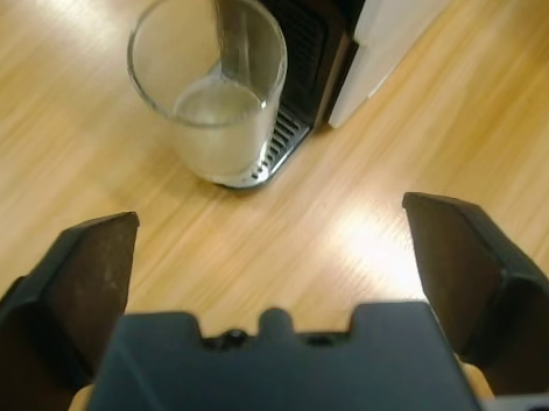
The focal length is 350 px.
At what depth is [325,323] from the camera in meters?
0.243

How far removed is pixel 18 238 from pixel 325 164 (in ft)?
0.761

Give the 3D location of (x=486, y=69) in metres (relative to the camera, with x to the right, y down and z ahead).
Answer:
(0.181, -0.116, 0.312)

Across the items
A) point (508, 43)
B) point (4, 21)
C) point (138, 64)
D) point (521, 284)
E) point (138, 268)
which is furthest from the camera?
point (508, 43)

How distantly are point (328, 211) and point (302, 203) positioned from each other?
0.021m

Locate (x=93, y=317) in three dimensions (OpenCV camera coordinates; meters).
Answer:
(-0.049, 0.030, 0.089)

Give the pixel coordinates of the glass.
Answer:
[212,90]

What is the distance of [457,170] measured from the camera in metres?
0.284

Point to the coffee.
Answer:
(220, 112)

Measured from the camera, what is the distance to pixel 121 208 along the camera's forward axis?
0.252 m

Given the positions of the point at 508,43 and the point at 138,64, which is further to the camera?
the point at 508,43

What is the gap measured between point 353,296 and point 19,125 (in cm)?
28.2

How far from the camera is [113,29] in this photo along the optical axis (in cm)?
29.1

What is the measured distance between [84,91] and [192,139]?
15.9 centimetres

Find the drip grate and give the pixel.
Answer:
[275, 147]

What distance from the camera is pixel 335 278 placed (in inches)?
9.92

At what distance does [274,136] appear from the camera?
24.9cm

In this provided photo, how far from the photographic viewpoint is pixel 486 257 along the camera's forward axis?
0.081m

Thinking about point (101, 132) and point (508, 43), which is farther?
point (508, 43)

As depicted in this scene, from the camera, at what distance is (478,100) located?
30.3cm
